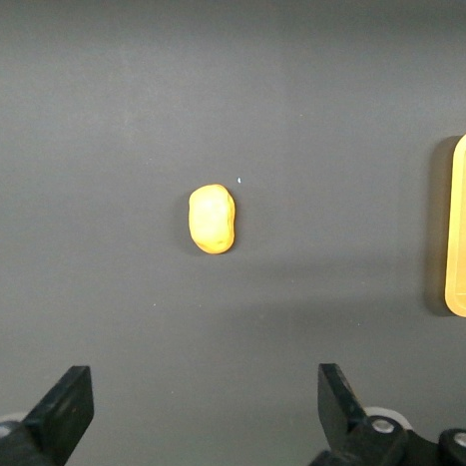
est. length of the potato at [213, 219] (inches):
3.7
the potato at [213, 219]_width (inches):
2.4
the potato at [213, 219] observed depth (inches):
19.7
